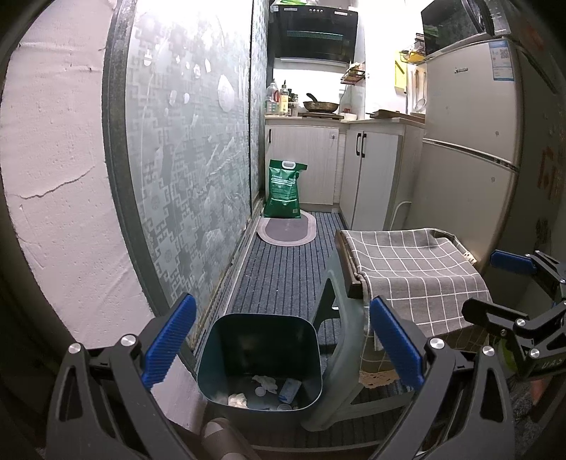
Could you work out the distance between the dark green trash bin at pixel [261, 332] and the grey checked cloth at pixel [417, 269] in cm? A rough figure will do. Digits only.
36
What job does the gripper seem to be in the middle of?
possibly handling trash at a bin
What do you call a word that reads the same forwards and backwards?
It's called a palindrome.
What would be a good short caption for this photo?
Gripper's view of a narrow kitchen
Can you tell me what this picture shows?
A narrow kitchen seen past black gripper arms with blue pads, with an open bin holding a few items, a cloth-covered table, a fridge and cabinets.
